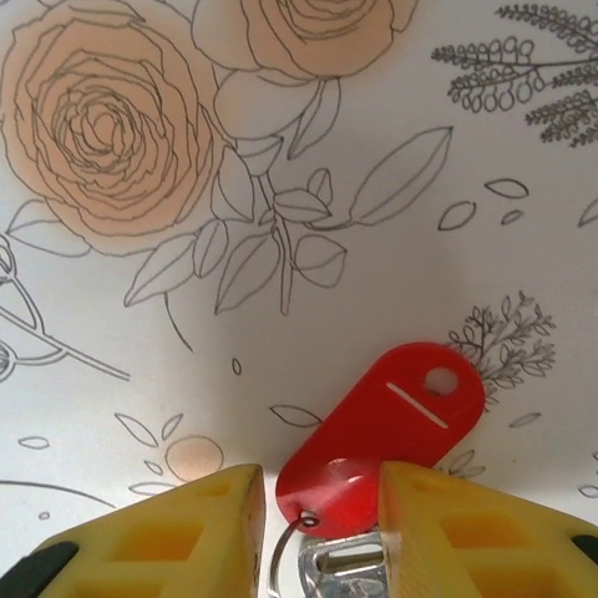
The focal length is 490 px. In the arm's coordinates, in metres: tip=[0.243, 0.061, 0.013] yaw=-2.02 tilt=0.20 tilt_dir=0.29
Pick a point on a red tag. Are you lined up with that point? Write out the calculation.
Red tag: at (389, 420)
Spot straight below the gripper: (322, 481)
Gap right in the image ≈ 0.012 m
Gap up in the image ≈ 0.014 m
Image right, in the arm's axes = (cos(yaw), sin(yaw)) = (cos(-2.02), sin(-2.02)) = (-0.434, -0.901)
Image up, in the arm's axes = (-sin(yaw), cos(yaw)) = (0.901, -0.434)
Move = gap right × image right + gap up × image up = 0.012 × (-0.434, -0.901) + 0.014 × (0.901, -0.434) = (0.007, -0.017) m
New position = tip + move = (0.243, 0.061) + (0.007, -0.017) = (0.250, 0.044) m
Length of the move = √(0.007² + (-0.017)²) = 0.018 m
Lined up (within 0.02 m)? 0.018 < 0.02, so yes
